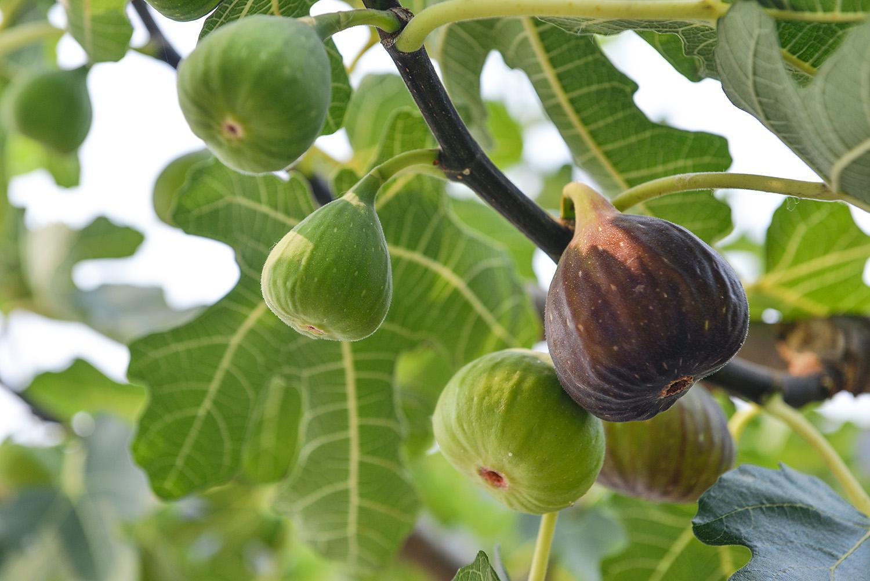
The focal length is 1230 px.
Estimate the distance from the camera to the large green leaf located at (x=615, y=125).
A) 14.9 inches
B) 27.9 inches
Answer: A) 14.9 inches
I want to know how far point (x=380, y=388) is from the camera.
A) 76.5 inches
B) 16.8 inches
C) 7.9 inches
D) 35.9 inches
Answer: B) 16.8 inches
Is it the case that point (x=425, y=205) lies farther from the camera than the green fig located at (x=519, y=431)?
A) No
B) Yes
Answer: B) Yes
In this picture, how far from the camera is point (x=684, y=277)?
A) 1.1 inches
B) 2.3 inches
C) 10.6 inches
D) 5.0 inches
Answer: C) 10.6 inches
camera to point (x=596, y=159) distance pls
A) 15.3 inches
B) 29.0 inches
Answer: A) 15.3 inches
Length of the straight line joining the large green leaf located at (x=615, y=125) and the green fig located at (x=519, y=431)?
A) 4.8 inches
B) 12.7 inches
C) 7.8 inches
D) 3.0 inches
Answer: A) 4.8 inches
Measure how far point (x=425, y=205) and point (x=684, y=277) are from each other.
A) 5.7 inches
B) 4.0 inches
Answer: A) 5.7 inches
